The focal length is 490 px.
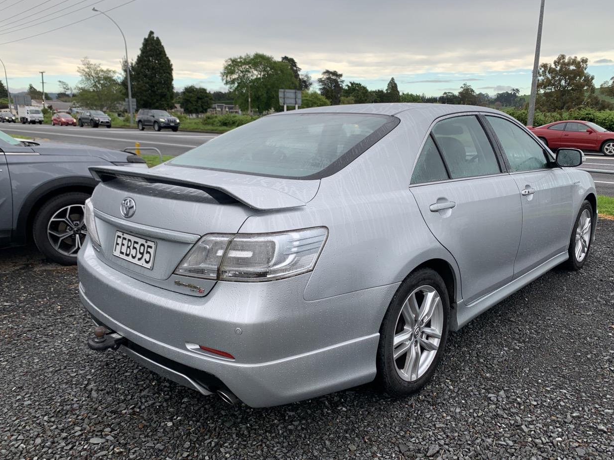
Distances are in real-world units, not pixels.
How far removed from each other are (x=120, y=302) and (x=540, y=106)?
64.9 metres

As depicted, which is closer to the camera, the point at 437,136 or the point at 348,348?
the point at 348,348

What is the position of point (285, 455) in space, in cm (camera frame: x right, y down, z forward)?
(-9, 100, 219)

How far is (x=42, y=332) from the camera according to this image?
3.40m

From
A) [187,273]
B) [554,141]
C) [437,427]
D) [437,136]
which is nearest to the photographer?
[187,273]

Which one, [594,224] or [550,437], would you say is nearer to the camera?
[550,437]

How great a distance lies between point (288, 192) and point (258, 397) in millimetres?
851

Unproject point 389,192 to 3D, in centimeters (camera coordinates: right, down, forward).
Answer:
(40, -18, 238)

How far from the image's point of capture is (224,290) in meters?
1.93

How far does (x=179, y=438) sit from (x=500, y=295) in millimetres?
2183

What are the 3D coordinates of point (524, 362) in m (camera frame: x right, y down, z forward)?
(1.34, 0.81, 3.01)

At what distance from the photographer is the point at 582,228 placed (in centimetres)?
468

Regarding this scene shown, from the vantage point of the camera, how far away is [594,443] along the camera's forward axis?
2.26 meters

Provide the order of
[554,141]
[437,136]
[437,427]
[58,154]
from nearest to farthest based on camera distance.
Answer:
1. [437,427]
2. [437,136]
3. [58,154]
4. [554,141]

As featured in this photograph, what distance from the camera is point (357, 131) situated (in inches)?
106

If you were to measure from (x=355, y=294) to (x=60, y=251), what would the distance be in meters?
3.70

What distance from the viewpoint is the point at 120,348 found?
2.37 meters

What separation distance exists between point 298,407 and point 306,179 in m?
1.19

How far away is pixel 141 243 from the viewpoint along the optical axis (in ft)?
7.32

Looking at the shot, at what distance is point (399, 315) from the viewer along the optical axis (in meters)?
2.36

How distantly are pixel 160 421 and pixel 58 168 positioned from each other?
10.4 feet

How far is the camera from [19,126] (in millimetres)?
46889

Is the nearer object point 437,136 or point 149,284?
point 149,284
